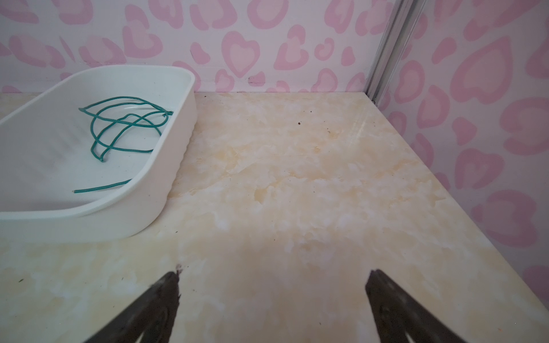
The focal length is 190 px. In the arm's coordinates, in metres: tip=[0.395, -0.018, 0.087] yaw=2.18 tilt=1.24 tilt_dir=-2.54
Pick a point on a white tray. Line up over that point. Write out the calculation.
White tray: at (48, 163)
Spot straight below the gripper: (268, 316)
Gap right in the image: about -0.254 m
Gap up in the image: about 0.133 m
Image right, in the arm's axes = (cos(yaw), sin(yaw)) = (cos(2.18), sin(2.18)) = (-0.572, 0.820)
Image up, in the arm's axes = (-sin(yaw), cos(yaw)) = (-0.820, -0.572)
Move = gap right * image right + gap up * image up = -0.254 * (-0.572, 0.820) + 0.133 * (-0.820, -0.572) = (0.036, -0.284) m
New position = tip + move = (0.395, -0.018) + (0.036, -0.284) = (0.431, -0.302) m
Length of the move = sqrt(0.036^2 + (-0.284)^2) = 0.286 m
Lined up to begin with (within 0.02 m)? 0.286 >= 0.02, so no
